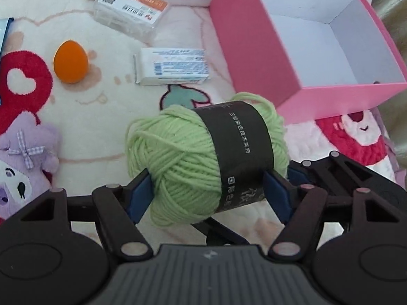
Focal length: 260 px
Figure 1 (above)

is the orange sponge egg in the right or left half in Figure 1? Left
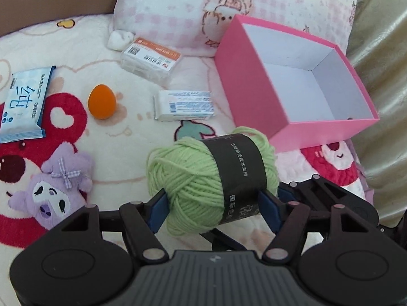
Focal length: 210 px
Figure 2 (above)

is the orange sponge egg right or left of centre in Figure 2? Left
